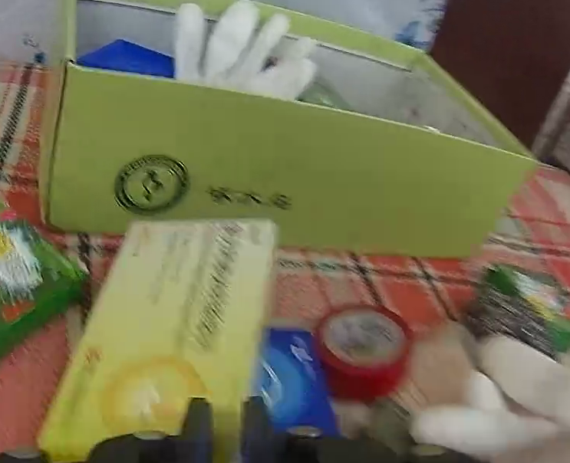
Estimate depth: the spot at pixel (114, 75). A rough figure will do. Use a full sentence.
The estimated depth of the spot at pixel (114, 75) from the camera is 213 mm.
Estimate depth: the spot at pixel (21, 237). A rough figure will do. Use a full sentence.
The estimated depth of the spot at pixel (21, 237) from the camera is 221 mm.
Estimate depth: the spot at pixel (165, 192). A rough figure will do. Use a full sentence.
The estimated depth of the spot at pixel (165, 192) from the camera is 260 mm.
